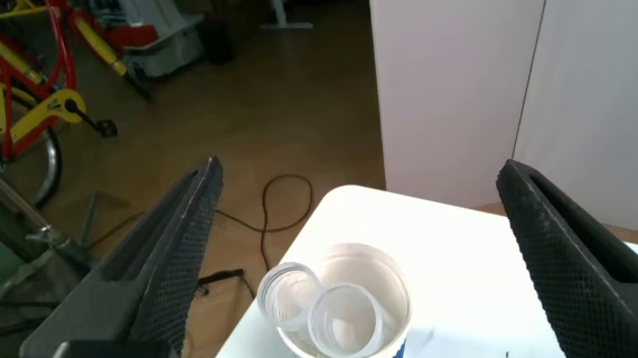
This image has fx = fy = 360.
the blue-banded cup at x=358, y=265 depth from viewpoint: 20.8 centimetres
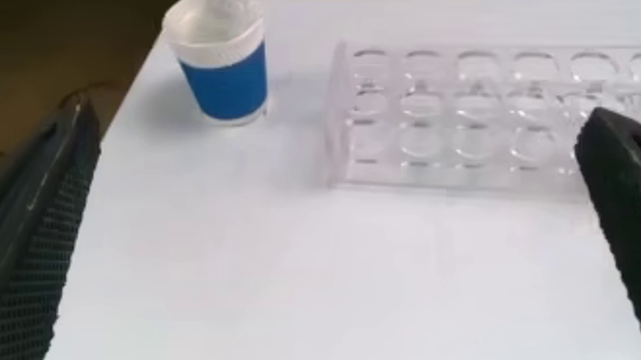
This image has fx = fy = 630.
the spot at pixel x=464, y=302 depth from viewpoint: 39.6 centimetres
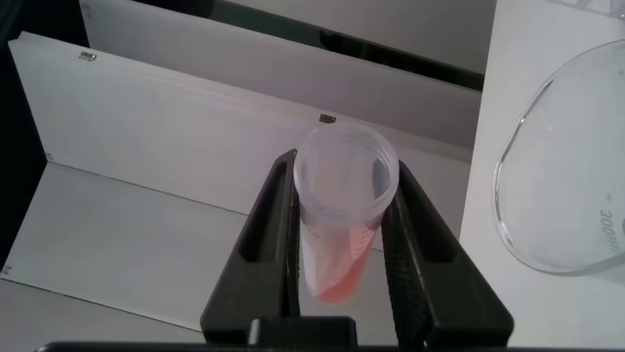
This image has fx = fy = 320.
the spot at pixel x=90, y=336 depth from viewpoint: 97.0 centimetres
